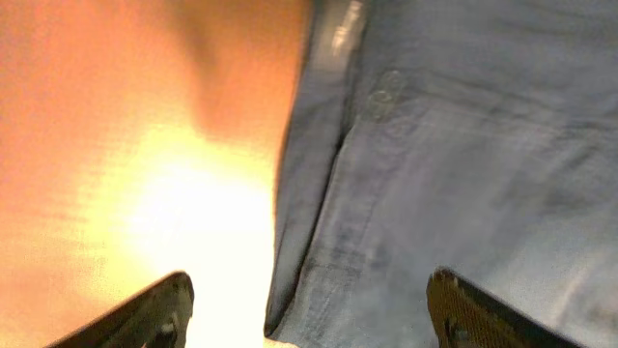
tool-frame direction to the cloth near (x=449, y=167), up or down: down
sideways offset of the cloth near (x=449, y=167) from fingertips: right: 4 in
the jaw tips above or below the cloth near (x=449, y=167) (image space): below
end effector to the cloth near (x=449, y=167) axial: 6 in
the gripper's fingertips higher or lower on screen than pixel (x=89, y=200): lower
